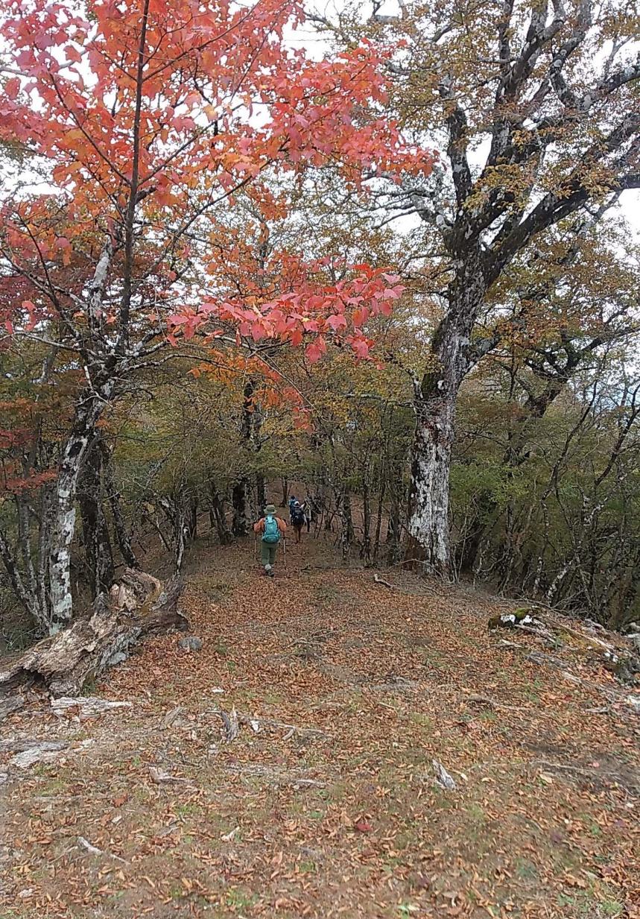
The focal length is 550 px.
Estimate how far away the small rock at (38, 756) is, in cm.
350.0
